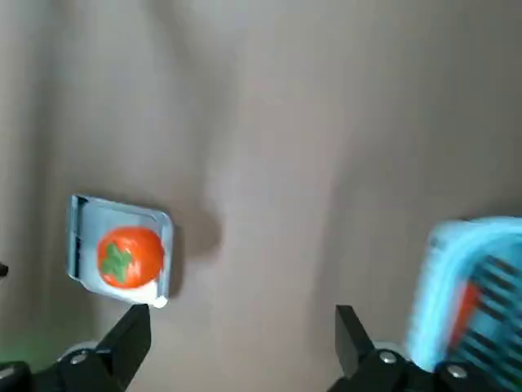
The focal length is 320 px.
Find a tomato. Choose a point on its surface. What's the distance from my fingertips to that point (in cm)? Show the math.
Where the fingertips would meet: pixel (244, 308), depth: about 15.6 cm
Tomato: pixel (131, 253), depth: about 37.8 cm
Forward = object depth - fingertip depth = 37.8 - 15.6 = 22.2 cm
Right of the fingertips: about -14.8 cm
Down from the fingertips: about 1.3 cm
Straight-line distance = sqrt(forward^2 + right^2 + down^2) = sqrt(22.2^2 + (-14.8)^2 + 1.3^2) = 26.7 cm
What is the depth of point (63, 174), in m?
0.54
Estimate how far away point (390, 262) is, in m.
0.37
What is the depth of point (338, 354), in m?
0.13
